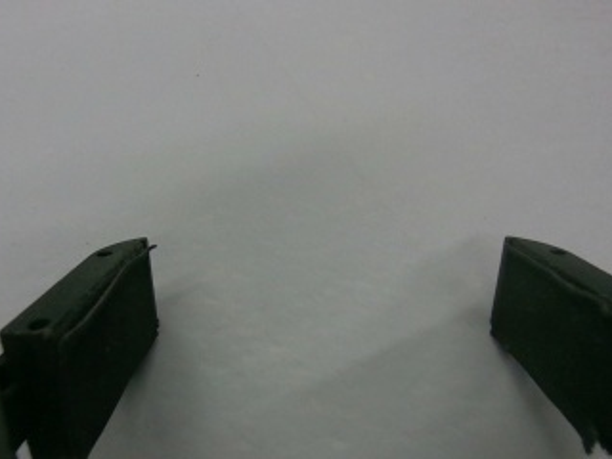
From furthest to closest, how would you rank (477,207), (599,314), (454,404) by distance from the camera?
(477,207) > (454,404) > (599,314)

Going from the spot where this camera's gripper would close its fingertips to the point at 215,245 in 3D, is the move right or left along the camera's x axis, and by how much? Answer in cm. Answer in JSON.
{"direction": "left", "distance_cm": 3.0}

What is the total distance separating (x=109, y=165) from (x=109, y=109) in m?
0.023

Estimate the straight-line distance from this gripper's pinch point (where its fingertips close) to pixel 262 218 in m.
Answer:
0.021

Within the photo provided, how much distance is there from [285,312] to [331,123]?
64 millimetres

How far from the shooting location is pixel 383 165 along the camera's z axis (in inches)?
4.94

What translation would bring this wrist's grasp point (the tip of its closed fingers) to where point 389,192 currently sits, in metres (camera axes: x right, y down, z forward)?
(0.018, -0.018, 0.007)

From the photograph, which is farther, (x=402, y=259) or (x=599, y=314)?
(x=402, y=259)

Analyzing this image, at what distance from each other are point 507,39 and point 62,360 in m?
0.175

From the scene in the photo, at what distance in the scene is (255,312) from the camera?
0.101 meters

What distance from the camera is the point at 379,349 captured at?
9.9 centimetres

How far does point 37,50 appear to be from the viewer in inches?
5.67

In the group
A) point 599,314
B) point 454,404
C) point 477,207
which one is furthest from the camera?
point 477,207

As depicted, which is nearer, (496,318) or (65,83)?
(496,318)

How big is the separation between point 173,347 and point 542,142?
125 mm

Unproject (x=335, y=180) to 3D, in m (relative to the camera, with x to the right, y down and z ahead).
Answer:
(0.009, -0.014, 0.122)

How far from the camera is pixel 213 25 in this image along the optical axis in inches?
6.07

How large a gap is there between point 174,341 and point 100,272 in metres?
0.032

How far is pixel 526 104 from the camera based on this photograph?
14.2 centimetres

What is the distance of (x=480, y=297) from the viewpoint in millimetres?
106

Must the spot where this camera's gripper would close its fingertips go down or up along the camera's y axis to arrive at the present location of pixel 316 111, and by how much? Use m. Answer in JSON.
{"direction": "up", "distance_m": 0.046}

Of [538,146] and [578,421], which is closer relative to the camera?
[578,421]

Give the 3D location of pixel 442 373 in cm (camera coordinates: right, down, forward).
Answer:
(3.1, 3.3, 9.6)

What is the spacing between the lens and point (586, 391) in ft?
0.215

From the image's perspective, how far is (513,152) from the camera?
5.15 inches

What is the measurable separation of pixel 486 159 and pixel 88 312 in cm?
11.6

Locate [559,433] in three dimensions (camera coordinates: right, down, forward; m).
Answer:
(0.055, 0.045, 0.092)
